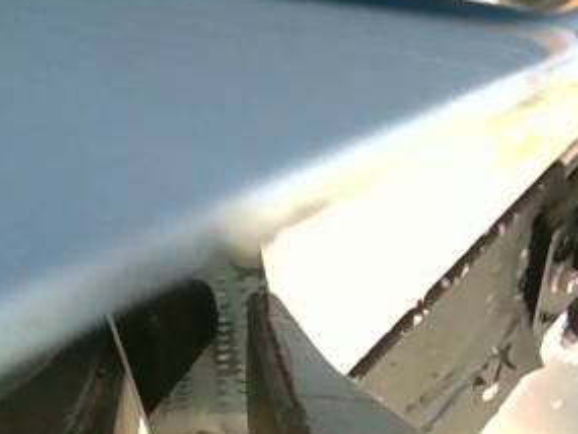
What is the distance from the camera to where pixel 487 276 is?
0.324 metres

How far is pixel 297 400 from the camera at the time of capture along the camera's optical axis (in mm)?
97

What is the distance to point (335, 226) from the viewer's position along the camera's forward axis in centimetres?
21.3

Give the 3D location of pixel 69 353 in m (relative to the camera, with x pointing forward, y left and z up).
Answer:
(0.112, 0.029, -0.018)

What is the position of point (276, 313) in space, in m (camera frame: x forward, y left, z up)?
(0.134, 0.002, -0.015)

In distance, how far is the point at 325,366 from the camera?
0.361ft

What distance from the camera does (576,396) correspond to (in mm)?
559

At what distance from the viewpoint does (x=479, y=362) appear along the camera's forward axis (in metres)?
0.347

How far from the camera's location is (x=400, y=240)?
0.819ft

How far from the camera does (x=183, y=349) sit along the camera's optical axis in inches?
5.24

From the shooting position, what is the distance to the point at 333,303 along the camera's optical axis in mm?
231
